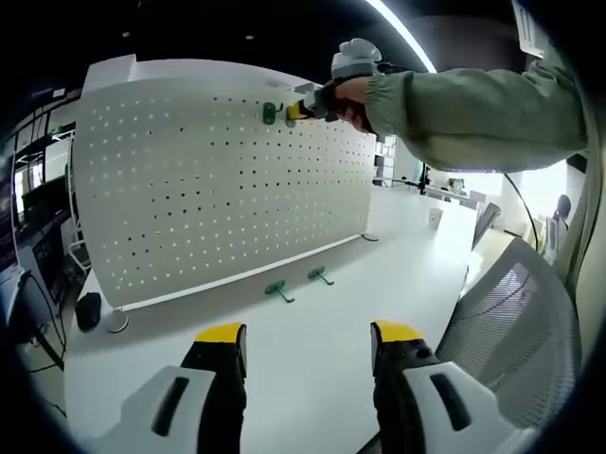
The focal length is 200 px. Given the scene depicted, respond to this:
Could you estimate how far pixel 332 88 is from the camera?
0.23m

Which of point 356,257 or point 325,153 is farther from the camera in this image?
point 356,257

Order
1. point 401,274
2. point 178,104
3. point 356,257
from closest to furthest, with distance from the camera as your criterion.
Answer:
point 178,104 → point 401,274 → point 356,257

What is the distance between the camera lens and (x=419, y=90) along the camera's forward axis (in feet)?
0.47

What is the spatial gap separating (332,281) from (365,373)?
20.8 cm

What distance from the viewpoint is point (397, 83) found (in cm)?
15.8

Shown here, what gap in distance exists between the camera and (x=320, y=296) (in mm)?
346

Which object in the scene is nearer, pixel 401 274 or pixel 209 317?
pixel 209 317

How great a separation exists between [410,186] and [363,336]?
2305 mm

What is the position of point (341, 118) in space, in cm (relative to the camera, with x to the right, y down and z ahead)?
(5.5, -17.7, 27.7)

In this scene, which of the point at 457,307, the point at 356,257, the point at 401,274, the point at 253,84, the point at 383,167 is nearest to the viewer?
the point at 253,84

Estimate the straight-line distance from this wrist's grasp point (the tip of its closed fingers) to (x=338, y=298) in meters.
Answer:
0.24

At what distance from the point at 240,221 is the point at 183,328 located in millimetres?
210

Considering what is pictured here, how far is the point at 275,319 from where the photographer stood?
0.29m

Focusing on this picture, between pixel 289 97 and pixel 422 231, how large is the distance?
69.3 centimetres

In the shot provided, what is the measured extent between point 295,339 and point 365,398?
0.13m

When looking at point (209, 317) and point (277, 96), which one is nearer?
point (209, 317)

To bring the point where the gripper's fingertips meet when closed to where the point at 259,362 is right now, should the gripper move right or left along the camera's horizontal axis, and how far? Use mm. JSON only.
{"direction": "left", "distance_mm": 56}

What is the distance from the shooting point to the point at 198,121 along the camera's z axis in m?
0.24

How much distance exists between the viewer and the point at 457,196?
8.774 ft

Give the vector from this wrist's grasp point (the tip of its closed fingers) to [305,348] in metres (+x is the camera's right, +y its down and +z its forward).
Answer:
(0.001, 0.107, 0.112)

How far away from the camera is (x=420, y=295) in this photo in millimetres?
344

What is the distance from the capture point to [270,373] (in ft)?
0.64

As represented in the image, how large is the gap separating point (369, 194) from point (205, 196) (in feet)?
1.58

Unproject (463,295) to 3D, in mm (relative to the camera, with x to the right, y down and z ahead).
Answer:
(338, 139, 318)

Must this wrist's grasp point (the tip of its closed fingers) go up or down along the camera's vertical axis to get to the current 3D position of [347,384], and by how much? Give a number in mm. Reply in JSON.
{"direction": "down", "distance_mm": 130}

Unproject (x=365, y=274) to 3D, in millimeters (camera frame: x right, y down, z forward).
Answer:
(130, 95, 419)
